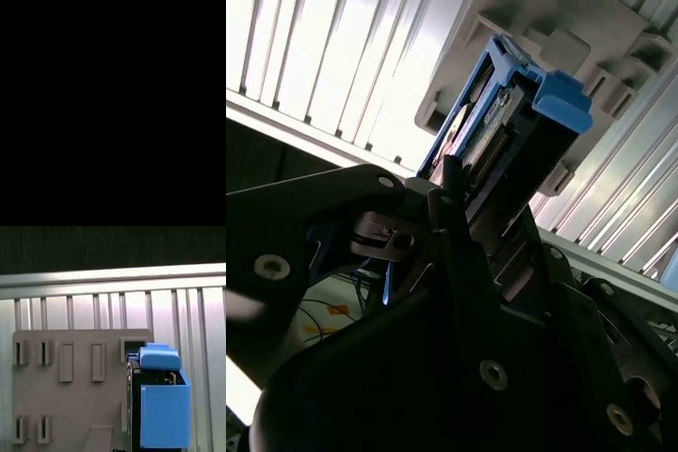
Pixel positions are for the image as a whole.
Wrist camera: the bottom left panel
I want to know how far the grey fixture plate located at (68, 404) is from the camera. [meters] Close to 0.459 m.
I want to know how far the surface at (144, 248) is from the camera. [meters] Close to 1.245 m.
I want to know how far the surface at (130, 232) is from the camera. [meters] Close to 1.247 m.
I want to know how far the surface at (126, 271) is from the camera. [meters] Close to 0.466 m.
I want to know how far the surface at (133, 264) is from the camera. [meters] Close to 1.248 m.
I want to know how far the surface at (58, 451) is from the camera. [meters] Close to 0.459 m.
